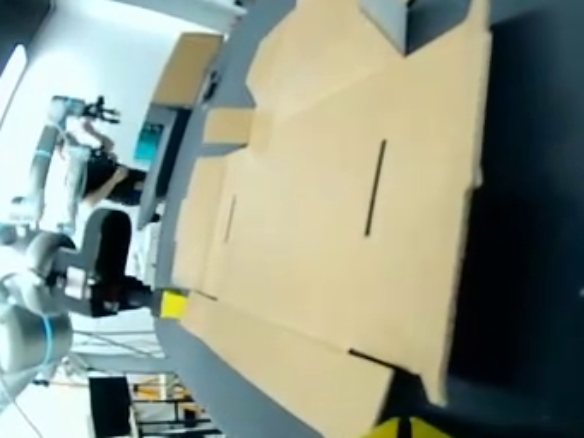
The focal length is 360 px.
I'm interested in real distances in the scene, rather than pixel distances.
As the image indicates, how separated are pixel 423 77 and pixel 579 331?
120 mm

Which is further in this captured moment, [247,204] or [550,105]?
[247,204]

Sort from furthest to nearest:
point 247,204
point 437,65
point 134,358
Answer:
1. point 134,358
2. point 247,204
3. point 437,65

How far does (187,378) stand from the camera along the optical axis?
39.1 centimetres

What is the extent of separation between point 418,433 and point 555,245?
64 mm

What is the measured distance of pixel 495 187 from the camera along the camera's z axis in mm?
99

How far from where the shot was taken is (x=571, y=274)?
0.070 m

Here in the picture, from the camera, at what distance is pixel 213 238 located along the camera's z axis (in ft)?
1.149

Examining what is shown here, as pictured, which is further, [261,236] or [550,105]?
[261,236]

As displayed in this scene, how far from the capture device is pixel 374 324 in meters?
0.130

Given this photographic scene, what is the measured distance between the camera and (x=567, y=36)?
3.34 inches

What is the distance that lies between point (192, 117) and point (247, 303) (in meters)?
0.673

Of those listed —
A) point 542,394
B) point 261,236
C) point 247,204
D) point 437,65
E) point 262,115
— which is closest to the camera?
point 542,394

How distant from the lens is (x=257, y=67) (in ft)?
1.190

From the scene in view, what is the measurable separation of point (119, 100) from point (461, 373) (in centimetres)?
358.2

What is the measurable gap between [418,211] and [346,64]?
12.7 cm

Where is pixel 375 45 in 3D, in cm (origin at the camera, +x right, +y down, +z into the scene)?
(4.0, -10.1, 18.5)

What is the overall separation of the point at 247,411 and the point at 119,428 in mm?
2007

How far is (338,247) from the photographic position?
165mm

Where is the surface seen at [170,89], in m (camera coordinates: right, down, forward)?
(-0.519, -0.526, 1.341)

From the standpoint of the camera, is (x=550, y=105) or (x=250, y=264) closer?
(x=550, y=105)

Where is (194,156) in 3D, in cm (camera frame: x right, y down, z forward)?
(-17.4, -11.1, 60.8)

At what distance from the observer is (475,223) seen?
0.336ft
